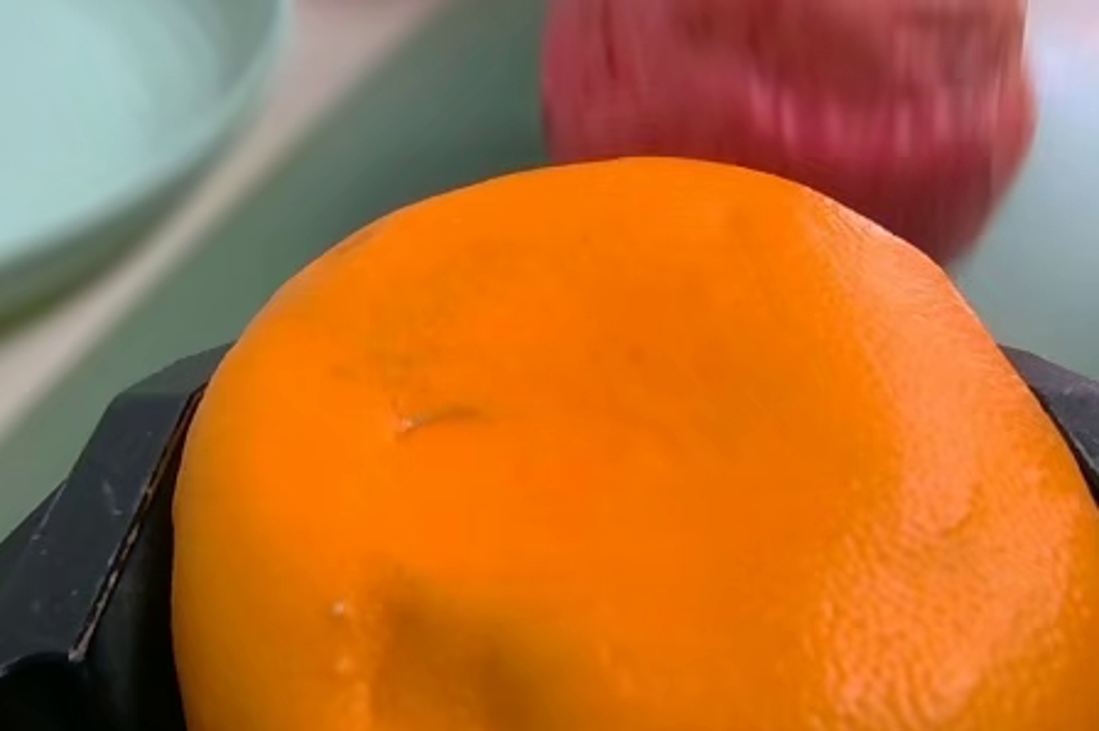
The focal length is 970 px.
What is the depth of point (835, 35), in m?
0.131
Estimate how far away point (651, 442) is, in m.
0.062
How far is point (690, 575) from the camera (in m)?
0.056
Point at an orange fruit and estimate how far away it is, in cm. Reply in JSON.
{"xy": [629, 518], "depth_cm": 5.9}
